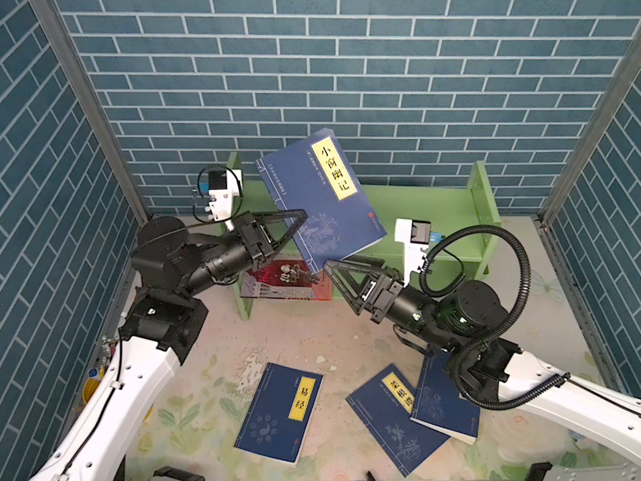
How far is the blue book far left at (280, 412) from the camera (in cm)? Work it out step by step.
Actual size ~ 13.4 cm
Endpoints: (250, 403), (310, 420)
Size in the image = sqrt((310 - 250)**2 + (420 - 403)**2) = 62 px
Focal length ~ 420 px
Distance from the camera = focal length * actual size / size in the image = 420 * 13.4 / 62 = 90.8 cm
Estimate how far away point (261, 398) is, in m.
0.89
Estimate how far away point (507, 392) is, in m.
0.53
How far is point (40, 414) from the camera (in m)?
0.83
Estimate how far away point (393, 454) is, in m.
0.82
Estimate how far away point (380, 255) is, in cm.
64.2
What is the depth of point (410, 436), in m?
0.84
